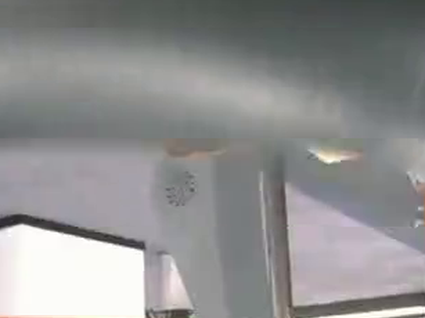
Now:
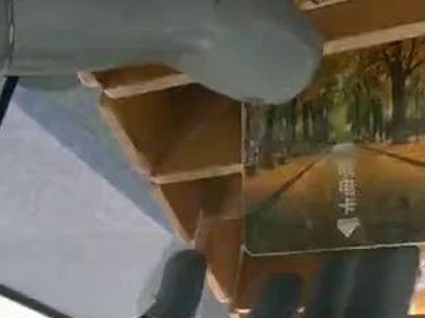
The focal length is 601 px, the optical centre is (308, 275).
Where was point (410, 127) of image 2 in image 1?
out of view
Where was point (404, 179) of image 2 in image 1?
out of view
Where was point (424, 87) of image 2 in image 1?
out of view
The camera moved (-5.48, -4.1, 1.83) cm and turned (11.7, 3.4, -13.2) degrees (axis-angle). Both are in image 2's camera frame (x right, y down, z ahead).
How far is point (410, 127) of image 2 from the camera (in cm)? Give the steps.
Same point in image 1: out of view, so can't triangulate
Depth: about 12.7 cm
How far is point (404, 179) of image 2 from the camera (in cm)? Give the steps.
Same point in image 1: out of view, so can't triangulate
Depth: about 12.7 cm
